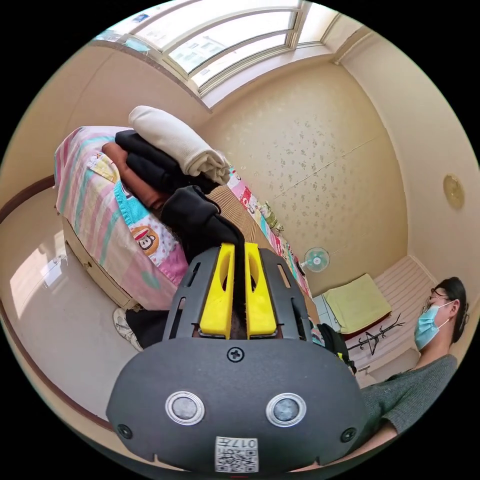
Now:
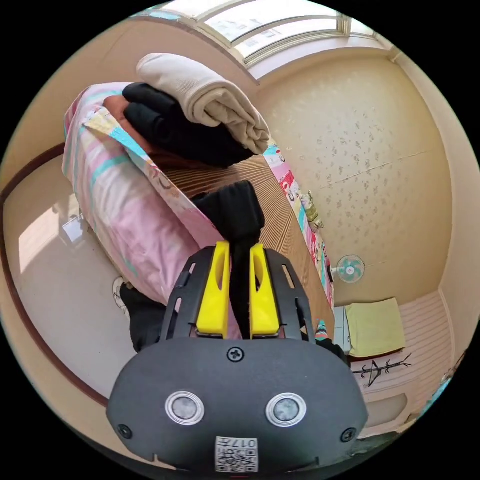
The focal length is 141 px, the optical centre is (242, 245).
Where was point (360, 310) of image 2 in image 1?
[337, 293]
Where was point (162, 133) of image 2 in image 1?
[169, 184]
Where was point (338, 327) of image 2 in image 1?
[322, 313]
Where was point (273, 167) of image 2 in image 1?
[232, 188]
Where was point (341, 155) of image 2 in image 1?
[289, 164]
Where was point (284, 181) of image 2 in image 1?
[243, 197]
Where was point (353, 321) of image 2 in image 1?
[334, 304]
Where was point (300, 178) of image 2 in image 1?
[256, 191]
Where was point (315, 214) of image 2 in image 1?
[275, 220]
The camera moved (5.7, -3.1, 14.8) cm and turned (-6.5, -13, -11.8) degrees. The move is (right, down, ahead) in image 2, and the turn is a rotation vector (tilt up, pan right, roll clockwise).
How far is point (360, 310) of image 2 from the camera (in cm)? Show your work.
Match in image 1: (337, 293)
Lens distortion: too large to triangulate
Estimated depth ≈ 189.0 cm
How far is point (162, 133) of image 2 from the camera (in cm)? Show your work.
Match in image 1: (169, 184)
Lens distortion: too large to triangulate
Estimated depth ≈ 16.4 cm
